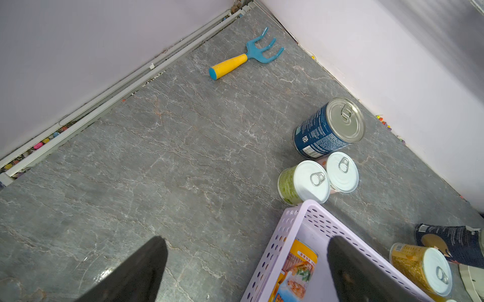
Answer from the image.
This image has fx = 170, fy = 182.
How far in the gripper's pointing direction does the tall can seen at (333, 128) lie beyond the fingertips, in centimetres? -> Something like 21.2 centimetres.
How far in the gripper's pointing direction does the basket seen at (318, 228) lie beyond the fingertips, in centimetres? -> Something like 16.2 centimetres.
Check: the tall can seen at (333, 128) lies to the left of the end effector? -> No
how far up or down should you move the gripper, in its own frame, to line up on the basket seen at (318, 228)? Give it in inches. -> You'd move 7.3 inches down.
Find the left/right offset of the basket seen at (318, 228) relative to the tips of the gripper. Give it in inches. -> 5.6 inches right, roughly.
